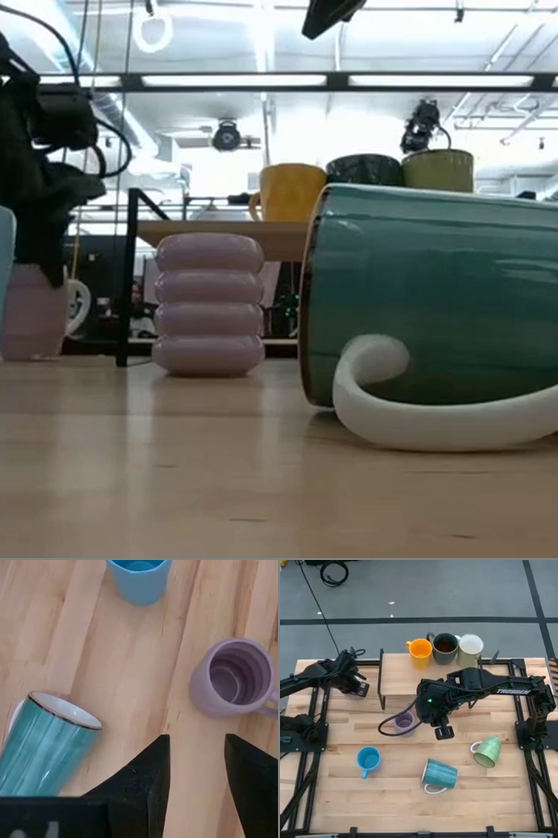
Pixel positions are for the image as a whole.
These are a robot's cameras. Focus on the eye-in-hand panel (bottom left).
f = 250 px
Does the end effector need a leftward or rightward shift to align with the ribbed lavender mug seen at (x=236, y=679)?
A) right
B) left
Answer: A
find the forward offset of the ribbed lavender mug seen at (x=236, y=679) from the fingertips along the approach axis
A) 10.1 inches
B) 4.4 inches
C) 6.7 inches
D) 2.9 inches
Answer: A
